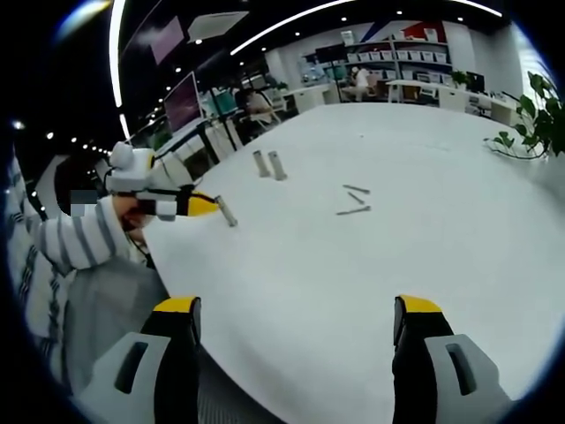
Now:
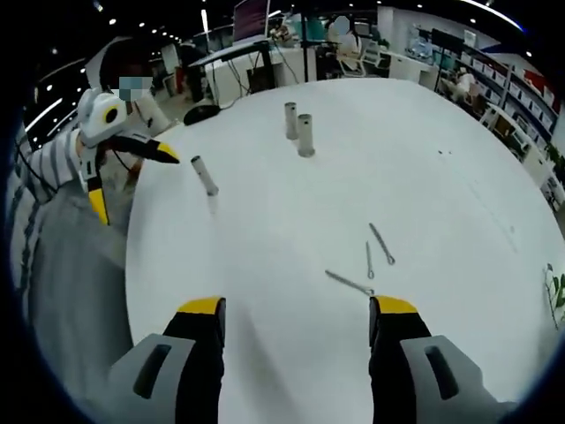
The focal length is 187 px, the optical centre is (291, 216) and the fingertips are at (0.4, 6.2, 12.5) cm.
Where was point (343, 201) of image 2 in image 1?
[321, 186]
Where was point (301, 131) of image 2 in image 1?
[273, 164]
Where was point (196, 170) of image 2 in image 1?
[219, 206]
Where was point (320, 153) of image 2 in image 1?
[291, 174]
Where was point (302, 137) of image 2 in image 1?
[275, 168]
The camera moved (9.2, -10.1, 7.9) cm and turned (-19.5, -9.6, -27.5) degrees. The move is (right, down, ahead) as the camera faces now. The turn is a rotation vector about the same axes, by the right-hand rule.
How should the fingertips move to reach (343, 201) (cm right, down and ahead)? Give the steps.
Same point in image 1: (321, 186)
Lens distortion: small
With the camera's turn undone = (321, 186) rotated by (19.5, 9.6, 27.5) degrees = (388, 143)
Shift in y = 143 − 201 = -58 px
Pixels from centre = 143 − 216 = -73 px
Depth = (focal length × move down − pixels from centre × move ahead) / shift = (187 × (-10.1) − (-73) × 7.9) / (-58) = (-1888.7 − (-576.7)) / (-58) = -1312 / (-58) = 22.6 cm
Right of the camera ≈ 6.5 cm
Down from the camera ≈ -1.8 cm
From the fingertips = (right, down, depth) − fingertips = (6.5, -1.8, 22.6) − (0.4, 6.2, 12.5) = (6.1, -8.0, 10.1) cm
Is that point where the fingertips would close? no
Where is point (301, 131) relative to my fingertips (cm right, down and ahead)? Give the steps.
Same point in image 1: (273, 164)
Lens distortion: small
With the camera's turn undone = (273, 164) rotated by (19.5, 9.6, 27.5) degrees = (351, 92)
Shift in x = 351 − 301 = 50 px
Pixels from centre = 351 − 291 = 60 px
Depth = (focal length × move right − pixels from centre × move ahead) / shift = (187 × 9.2 − 60 × 7.9) / 50 = (1720.4 − 474) / 50 = 1246.4 / 50 = 24.9 cm
Right of the camera ≈ 1.5 cm
Down from the camera ≈ -12.3 cm
From the fingertips = (right, down, depth) − fingertips = (1.5, -12.3, 24.9) − (0.4, 6.2, 12.5) = (1.1, -18.5, 12.4) cm
Is that point where the fingertips would close? no
